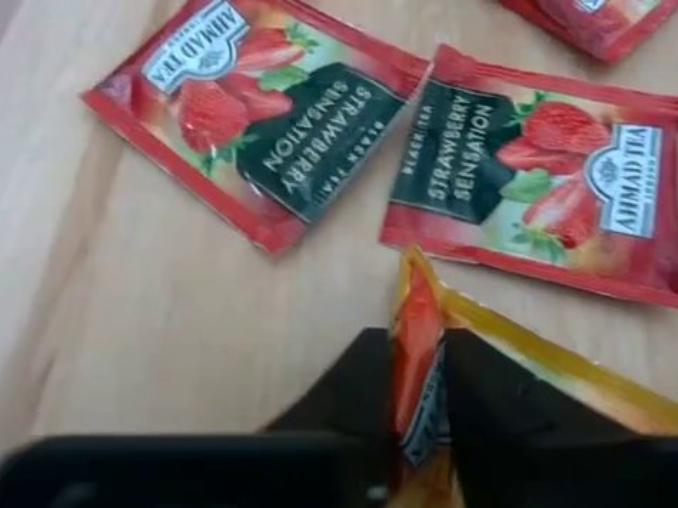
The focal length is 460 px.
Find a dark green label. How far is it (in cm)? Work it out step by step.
Location: (452, 178)
Edges: (409, 138), (501, 163)
Apparent span = sqrt((501 - 409)^2 + (163 - 138)^2) = 95 px
Actual span: about 2.2 cm
Depth = focal length * actual span / apparent span = 460 * 2.2 / 95 = 10.7 cm
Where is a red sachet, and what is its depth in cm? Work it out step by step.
Location: (534, 193)
Edges: (407, 144), (677, 203)
Apparent span = sqrt((677 - 407)^2 + (203 - 144)^2) = 276 px
Actual span: about 6.0 cm
Depth = focal length * actual span / apparent span = 460 * 6.0 / 276 = 10.0 cm
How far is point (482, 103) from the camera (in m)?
0.109
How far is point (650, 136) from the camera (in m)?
0.104
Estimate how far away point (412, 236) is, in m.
0.099
